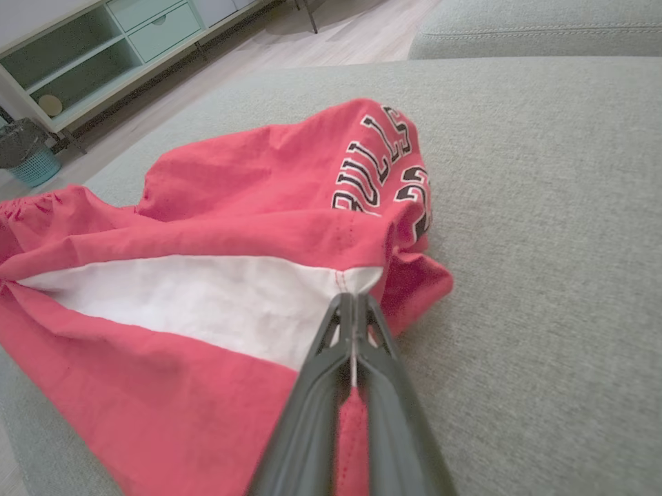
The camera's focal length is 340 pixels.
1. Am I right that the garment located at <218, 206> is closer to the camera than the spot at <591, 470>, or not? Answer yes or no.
no
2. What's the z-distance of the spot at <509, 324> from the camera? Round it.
approx. 13 centimetres
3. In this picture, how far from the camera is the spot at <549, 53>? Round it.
approx. 41 centimetres
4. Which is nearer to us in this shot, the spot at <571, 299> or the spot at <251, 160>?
the spot at <571, 299>
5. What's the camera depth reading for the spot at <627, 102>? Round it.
approx. 19 centimetres
